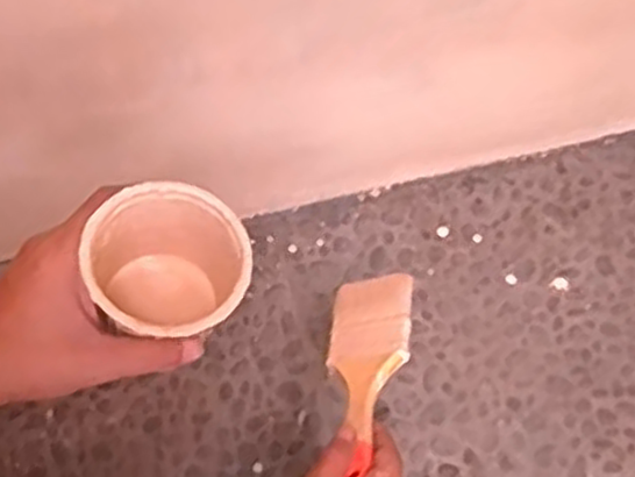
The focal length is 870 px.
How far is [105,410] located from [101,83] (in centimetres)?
33.8

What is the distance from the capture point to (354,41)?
0.714 metres

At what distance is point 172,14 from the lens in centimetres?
64.3

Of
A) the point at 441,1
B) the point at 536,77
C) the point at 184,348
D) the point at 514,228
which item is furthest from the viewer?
the point at 514,228

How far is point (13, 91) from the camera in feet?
2.159

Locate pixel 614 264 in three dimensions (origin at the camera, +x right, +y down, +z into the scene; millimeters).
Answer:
(313, 28, 951)

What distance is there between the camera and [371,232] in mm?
947

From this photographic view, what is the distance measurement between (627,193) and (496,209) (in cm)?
14.8

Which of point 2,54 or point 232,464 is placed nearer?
point 2,54

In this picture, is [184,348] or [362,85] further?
[362,85]

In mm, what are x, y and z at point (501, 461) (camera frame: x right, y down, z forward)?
(178, 217, 856)

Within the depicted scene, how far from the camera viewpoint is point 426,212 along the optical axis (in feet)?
3.146

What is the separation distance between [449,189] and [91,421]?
1.495 ft

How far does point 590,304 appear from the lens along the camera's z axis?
92.8 centimetres

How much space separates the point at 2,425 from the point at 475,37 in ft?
1.878

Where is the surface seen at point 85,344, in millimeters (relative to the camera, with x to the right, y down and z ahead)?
(-125, 57, 461)

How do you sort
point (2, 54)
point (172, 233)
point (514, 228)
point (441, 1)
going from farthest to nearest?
point (514, 228) → point (441, 1) → point (2, 54) → point (172, 233)

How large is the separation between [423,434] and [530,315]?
0.563ft

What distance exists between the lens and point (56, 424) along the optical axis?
32.93 inches

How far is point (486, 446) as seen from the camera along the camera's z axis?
33.93 inches

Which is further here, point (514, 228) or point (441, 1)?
point (514, 228)

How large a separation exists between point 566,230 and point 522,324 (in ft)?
0.399

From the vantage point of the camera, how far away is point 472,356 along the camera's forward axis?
2.942 feet
